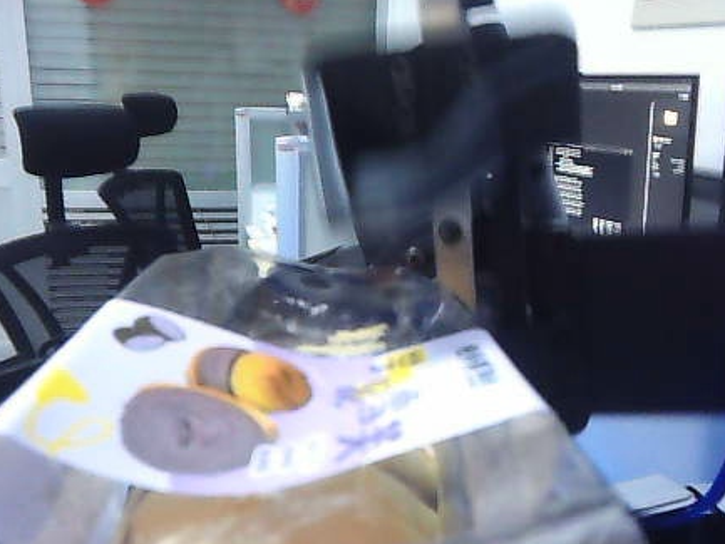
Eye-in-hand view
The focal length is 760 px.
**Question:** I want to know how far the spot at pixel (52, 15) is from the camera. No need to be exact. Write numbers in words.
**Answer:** two hundred fifty-nine centimetres

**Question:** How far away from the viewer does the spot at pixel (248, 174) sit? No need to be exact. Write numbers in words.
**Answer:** two hundred fifty-one centimetres

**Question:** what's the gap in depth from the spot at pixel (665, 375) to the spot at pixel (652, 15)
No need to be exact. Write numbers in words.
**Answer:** one hundred twenty centimetres

